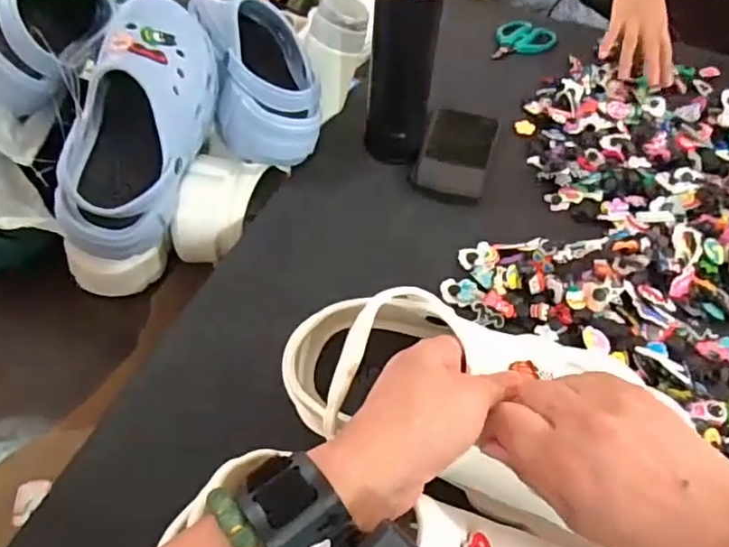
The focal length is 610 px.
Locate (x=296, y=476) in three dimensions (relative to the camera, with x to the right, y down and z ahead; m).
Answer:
(-0.029, 0.087, 0.259)

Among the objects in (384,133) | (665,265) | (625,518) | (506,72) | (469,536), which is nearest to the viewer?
(625,518)

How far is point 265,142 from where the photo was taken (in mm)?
617

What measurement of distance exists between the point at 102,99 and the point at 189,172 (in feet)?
0.328

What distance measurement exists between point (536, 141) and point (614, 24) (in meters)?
0.232

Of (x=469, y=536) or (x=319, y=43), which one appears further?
(x=319, y=43)

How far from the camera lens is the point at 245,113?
1.989 feet

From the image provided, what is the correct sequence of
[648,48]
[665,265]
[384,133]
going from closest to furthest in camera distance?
[665,265]
[384,133]
[648,48]

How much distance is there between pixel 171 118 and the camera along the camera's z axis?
0.573 metres

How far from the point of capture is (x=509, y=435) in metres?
0.306

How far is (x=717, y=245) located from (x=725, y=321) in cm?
7.4

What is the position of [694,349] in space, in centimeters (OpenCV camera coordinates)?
(27.5, 6.4, 49.4)

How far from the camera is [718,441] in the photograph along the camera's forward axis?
0.426 m

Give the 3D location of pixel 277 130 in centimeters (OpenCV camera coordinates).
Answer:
(-8.5, -14.0, 61.4)

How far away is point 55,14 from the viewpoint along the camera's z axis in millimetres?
673

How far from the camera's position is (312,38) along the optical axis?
2.304ft

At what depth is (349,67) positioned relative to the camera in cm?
72.1

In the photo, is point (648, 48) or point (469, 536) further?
point (648, 48)

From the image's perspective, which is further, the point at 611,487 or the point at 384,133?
the point at 384,133

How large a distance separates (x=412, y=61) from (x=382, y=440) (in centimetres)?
43.9

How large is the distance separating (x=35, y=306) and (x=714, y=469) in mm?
605

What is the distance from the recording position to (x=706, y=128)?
0.729 m

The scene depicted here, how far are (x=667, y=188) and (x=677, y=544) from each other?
0.456 metres
